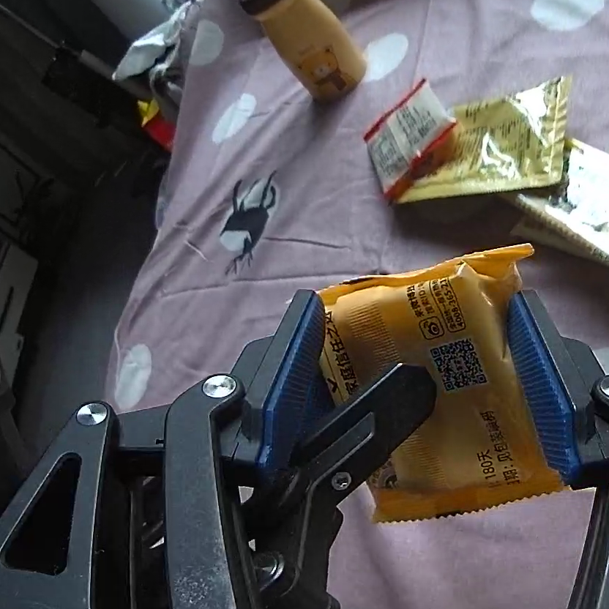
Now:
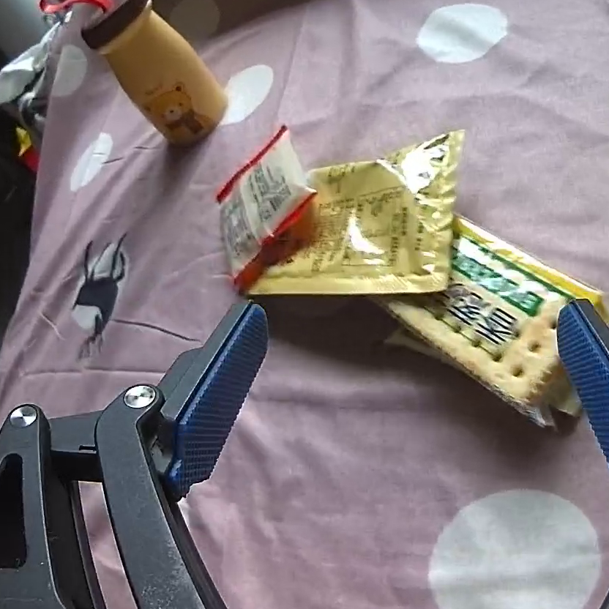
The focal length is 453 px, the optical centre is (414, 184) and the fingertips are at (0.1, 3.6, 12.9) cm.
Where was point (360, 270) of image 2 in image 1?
[493, 174]
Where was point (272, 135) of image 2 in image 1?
[413, 87]
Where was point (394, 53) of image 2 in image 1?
[512, 23]
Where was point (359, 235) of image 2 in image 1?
[493, 150]
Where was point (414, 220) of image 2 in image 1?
[535, 138]
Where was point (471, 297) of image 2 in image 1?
[578, 189]
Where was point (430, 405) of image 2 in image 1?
[543, 281]
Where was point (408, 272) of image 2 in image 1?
[531, 173]
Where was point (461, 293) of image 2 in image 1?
[571, 186]
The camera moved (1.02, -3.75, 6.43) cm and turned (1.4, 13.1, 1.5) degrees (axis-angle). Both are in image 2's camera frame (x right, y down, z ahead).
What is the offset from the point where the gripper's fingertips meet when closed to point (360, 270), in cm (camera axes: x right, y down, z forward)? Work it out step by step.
Match in image 1: (493, 174)
Lens distortion: small
Without the rotation = (493, 174) rotated by (-1.4, -13.1, -1.5) degrees = (388, 184)
Shift in y = 184 − 270 = -86 px
Pixels from centre = 184 − 184 = 0 px
Depth = (focal length × move down − pixels from centre × move ahead) / shift = (453 × (-3.75) − 0 × 6.43) / (-86) = (-1698.75 − 0) / (-86) = -1698.75 / (-86) = 19.8 cm
Right of the camera = (x − centre x) × depth / focal length = (360 − 414) × 19.8 / 453 = -2.4 cm
Down from the camera = (y − centre y) × depth / focal length = (270 − 184) × 19.8 / 453 = 3.8 cm
From the fingertips = (right, down, depth) − fingertips = (-2.4, 3.8, 19.8) − (0.1, 3.6, 12.9) = (-2.5, 0.2, 6.9) cm
If I closed now, would that point be between the fingertips? no
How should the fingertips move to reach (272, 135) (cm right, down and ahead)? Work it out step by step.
Match in image 1: (413, 87)
Lens distortion: small
Without the rotation = (413, 87) rotated by (-1.4, -13.1, -1.5) degrees = (305, 97)
Shift in y = 97 − 135 = -38 px
Pixels from centre = 97 − 184 = -87 px
Depth = (focal length × move down − pixels from centre × move ahead) / shift = (453 × (-3.75) − (-87) × 6.43) / (-38) = (-1698.75 − (-559.41)) / (-38) = -1139.34 / (-38) = 30.0 cm
Right of the camera ≈ -9.8 cm
Down from the camera ≈ -3.3 cm
From the fingertips = (right, down, depth) − fingertips = (-9.8, -3.3, 30.0) − (0.1, 3.6, 12.9) = (-9.9, -6.9, 17.1) cm
If I closed now, would that point be between the fingertips? no
